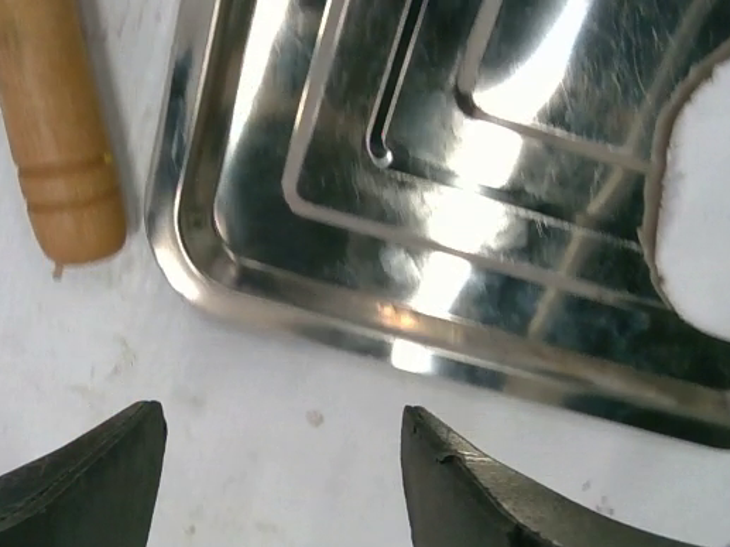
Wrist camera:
Taking x to grow rightward, would the offset dx = x_centre - x_object for the wooden roller be negative or positive? -> positive
Would someone who claims the wooden roller lies left of the image centre be mistaken? -> no
